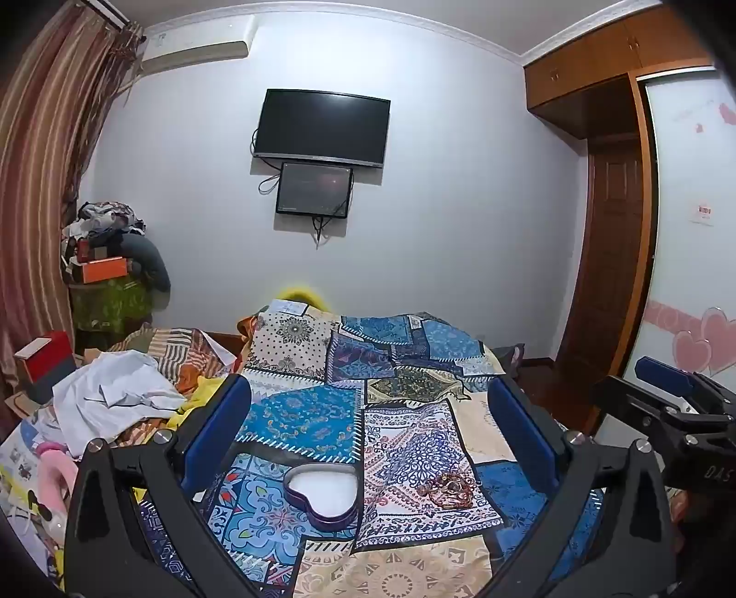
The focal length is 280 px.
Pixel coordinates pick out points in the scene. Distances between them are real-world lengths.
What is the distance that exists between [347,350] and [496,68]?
2.215m

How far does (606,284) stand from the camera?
4.990ft

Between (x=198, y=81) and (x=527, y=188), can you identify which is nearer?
(x=198, y=81)

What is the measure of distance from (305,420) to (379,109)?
1.600 meters

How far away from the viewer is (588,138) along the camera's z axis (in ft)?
5.085

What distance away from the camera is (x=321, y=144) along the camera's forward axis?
1.381m

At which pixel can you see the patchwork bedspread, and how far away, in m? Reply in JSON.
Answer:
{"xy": [405, 414], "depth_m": 0.500}

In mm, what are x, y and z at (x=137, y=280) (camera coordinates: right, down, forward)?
(-1355, -91, 1239)

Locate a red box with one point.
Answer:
[43,359]

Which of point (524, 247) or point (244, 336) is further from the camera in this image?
point (524, 247)

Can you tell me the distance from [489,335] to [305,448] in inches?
72.58

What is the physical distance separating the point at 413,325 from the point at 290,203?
36.90 inches

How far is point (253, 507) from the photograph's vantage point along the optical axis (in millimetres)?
262

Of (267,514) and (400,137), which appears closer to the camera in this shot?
(267,514)

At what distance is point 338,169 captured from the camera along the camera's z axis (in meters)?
1.427

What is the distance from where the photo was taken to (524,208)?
1739 millimetres

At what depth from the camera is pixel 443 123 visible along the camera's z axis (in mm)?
1514

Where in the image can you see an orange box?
(106, 268)

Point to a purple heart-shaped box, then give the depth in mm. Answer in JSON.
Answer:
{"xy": [322, 495], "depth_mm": 287}

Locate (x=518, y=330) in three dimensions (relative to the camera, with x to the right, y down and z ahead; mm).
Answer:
(1157, 263, 1985)

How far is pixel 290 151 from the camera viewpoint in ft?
4.465

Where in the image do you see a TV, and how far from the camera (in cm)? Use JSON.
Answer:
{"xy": [322, 126], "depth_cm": 135.5}
